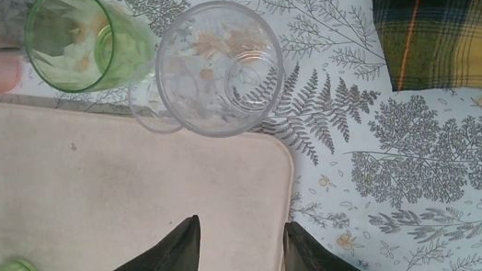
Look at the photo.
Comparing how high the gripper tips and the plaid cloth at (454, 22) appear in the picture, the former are lower.
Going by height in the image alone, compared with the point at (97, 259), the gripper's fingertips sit higher.
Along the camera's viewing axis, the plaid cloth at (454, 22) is 27.6 cm out.
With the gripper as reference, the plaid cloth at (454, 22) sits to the right.
